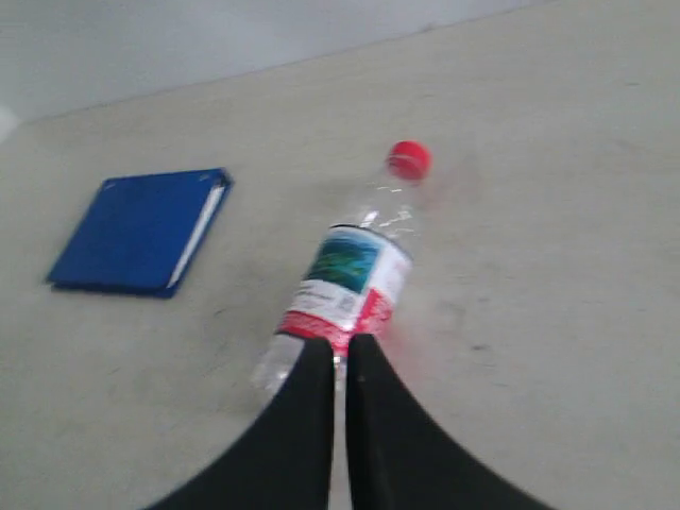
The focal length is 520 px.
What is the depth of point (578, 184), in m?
0.378
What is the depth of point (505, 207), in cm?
39.2
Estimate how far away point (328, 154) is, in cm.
52.9
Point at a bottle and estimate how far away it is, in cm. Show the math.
Pixel: (345, 298)
Opposite edges: (315, 255), (396, 298)
Size in the image = sqrt((396 - 315)^2 + (298 - 255)^2) = 92 px
True size ≈ 6.2 cm
Depth = focal length * true size / size in the image = 520 * 6.2 / 92 = 35.0 cm
